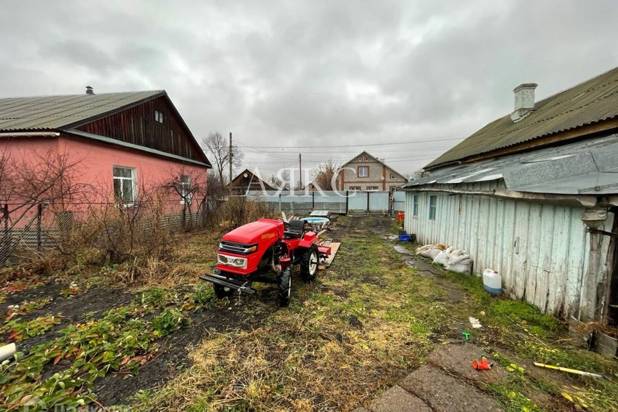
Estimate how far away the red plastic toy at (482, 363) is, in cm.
224.6
